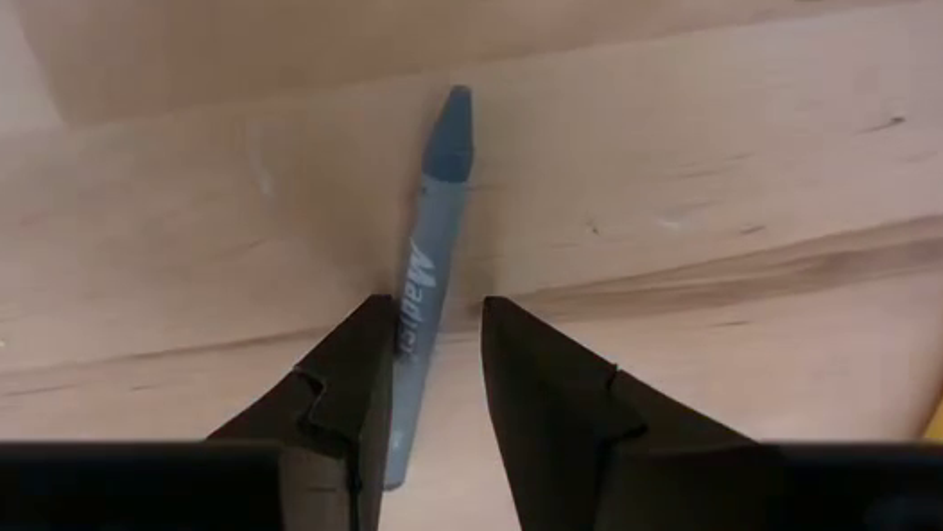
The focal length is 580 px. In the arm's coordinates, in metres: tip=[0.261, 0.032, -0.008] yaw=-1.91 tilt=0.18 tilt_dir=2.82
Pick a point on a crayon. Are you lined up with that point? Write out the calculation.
Crayon: pixel (427, 259)
Spot straight below the gripper: (443, 318)
Error right in the image ~ -0.004 m
Error up in the image ~ 0.014 m
Image right, in the arm's axes = (cos(yaw), sin(yaw)) = (cos(-1.91), sin(-1.91)) = (-0.333, -0.943)
Image up, in the arm's axes = (-sin(yaw), cos(yaw)) = (0.943, -0.333)
Move = error right * image right + error up * image up = -0.004 * (-0.333, -0.943) + 0.014 * (0.943, -0.333) = (0.015, -0.001) m
Target = tip + move = (0.261, 0.032) + (0.015, -0.001) = (0.276, 0.031) m
Distance to move = sqrt(0.015**2 + (-0.001)**2) = 0.015 m
Lined up (within 0.02 m)? 0.015 < 0.02, so yes
